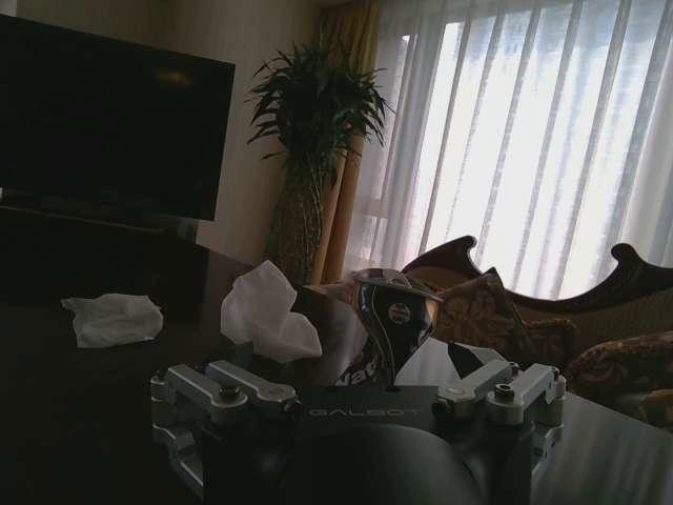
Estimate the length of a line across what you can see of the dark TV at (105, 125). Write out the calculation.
Actual size ≈ 89.9 cm
Edges: (93, 202), (119, 41)
Size in pixels = √((119 - 93)² + (202 - 41)²) = 163 px
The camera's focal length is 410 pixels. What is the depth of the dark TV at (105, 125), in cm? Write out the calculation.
Distance = focal length · actual size / size in pixels = 410 · 89.9 / 163 = 226.1 cm
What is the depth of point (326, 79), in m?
1.89
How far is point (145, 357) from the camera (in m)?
0.31
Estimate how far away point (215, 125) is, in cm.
238.3
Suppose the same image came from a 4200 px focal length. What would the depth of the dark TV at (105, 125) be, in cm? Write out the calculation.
Distance = focal length · actual size / size in pixels = 4200 · 89.9 / 163 = 2316.4 cm
